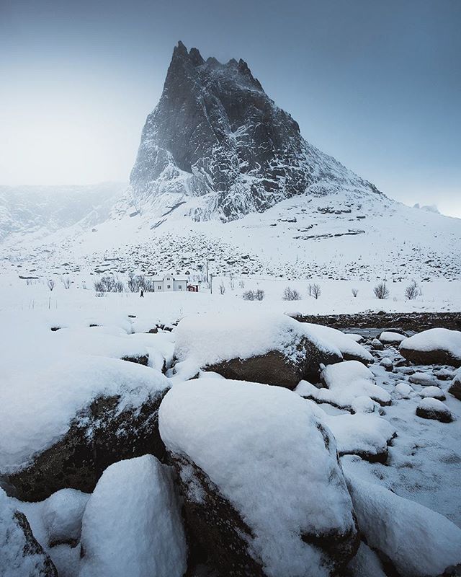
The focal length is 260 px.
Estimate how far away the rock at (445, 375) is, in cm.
468.0
